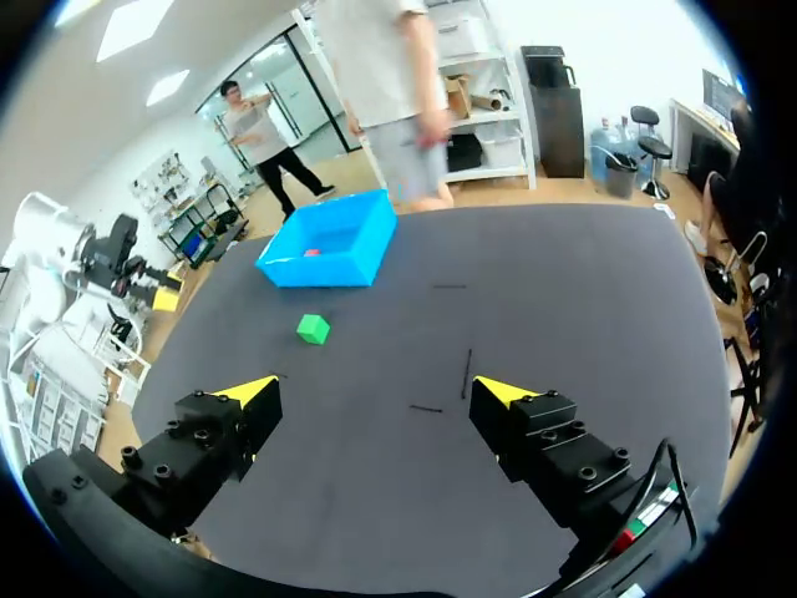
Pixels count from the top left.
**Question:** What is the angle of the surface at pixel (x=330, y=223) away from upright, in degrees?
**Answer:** 6

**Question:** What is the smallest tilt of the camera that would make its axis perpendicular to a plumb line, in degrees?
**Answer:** 47

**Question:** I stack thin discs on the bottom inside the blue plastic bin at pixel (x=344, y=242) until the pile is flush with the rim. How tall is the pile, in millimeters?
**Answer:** 71

